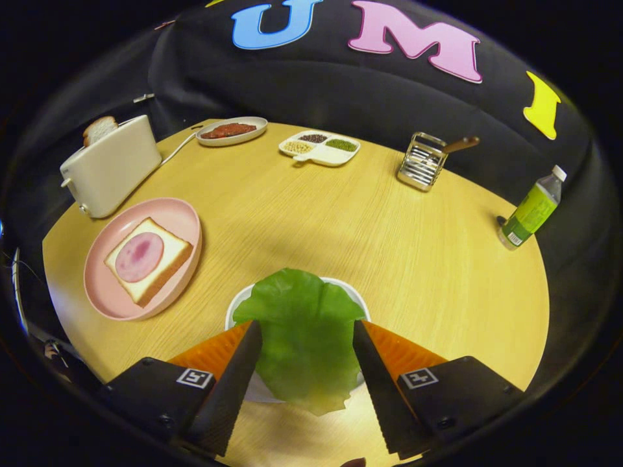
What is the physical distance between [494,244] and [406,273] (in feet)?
0.73

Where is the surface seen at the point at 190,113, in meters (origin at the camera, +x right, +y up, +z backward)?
(-0.526, 0.609, -0.668)

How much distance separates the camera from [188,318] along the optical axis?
18.5 cm

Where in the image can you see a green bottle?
[532,209]

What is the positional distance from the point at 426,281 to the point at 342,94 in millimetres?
552

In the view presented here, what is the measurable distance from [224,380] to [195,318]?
0.15 metres

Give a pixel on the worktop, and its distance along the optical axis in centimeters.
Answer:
(346,220), 29.6 centimeters

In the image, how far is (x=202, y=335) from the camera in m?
0.17

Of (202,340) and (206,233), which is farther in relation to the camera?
(206,233)

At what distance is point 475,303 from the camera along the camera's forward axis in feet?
0.67

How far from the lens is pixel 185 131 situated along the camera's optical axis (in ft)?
1.83

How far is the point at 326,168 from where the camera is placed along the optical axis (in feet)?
1.27

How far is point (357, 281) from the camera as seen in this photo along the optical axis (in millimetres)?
228

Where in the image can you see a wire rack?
(424,160)

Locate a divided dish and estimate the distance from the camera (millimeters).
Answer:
(320,148), 417 millimeters

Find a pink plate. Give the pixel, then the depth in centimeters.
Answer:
[182,215], 26.3 centimeters

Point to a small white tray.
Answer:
(243, 299)

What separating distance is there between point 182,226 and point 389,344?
28.3 cm

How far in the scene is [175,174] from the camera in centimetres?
36.9

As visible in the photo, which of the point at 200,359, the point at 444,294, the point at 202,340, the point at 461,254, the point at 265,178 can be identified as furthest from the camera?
the point at 265,178

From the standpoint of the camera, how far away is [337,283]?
8.49 inches

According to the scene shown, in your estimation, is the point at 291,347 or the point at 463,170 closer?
the point at 291,347

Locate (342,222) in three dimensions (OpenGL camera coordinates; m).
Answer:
(0.043, 0.017, -0.291)
